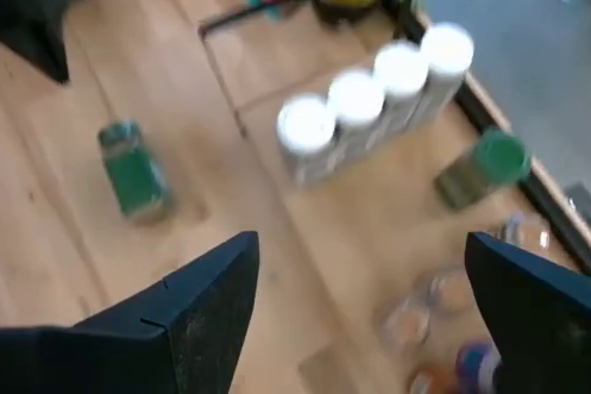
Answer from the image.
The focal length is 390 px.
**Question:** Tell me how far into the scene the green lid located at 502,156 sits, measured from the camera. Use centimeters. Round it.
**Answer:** 30

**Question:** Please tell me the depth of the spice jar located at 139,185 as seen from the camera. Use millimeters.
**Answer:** 388

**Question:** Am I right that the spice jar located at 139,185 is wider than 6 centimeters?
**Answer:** No.

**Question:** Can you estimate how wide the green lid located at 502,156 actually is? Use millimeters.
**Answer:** 38

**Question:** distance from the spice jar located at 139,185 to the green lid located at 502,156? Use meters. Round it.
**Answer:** 0.34

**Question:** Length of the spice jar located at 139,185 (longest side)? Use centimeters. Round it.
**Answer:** 11

